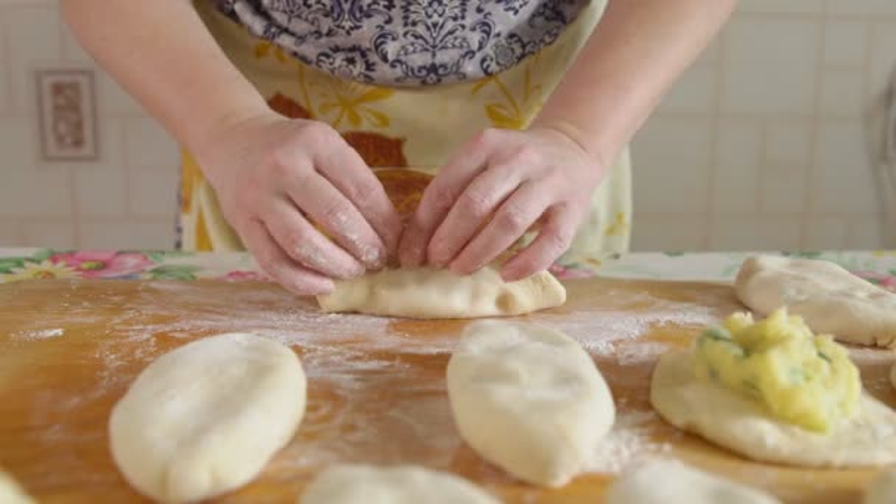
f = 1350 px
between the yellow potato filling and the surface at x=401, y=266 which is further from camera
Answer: the surface at x=401, y=266
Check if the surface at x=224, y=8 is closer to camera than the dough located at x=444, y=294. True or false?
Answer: false
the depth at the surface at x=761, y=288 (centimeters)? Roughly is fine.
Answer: 75 cm
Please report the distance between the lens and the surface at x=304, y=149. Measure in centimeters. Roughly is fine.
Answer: 69 cm
